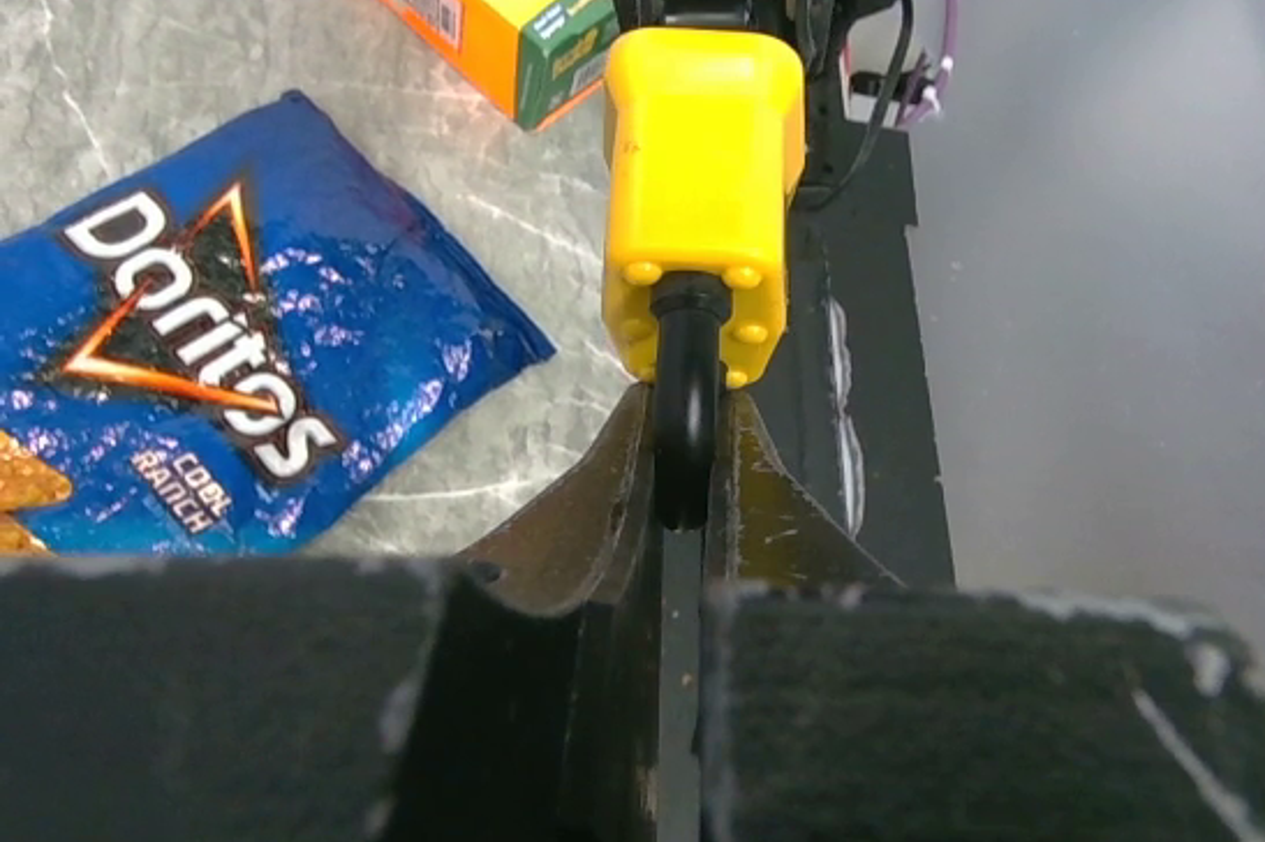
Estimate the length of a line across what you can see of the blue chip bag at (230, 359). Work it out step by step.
Actual size ≈ 16.4 cm
Edge pixels: (132, 175), (321, 531)
Size in pixels = √((321 - 132)² + (531 - 175)²) = 403 px
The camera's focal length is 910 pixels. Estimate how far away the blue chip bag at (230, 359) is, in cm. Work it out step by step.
Depth = focal length × actual size / size in pixels = 910 × 16.4 / 403 = 37.0 cm
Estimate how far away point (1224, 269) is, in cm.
59.5
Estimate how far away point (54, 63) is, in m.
0.40
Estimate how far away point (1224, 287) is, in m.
0.59
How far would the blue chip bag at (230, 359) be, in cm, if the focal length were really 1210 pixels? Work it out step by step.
Depth = focal length × actual size / size in pixels = 1210 × 16.4 / 403 = 49.2 cm
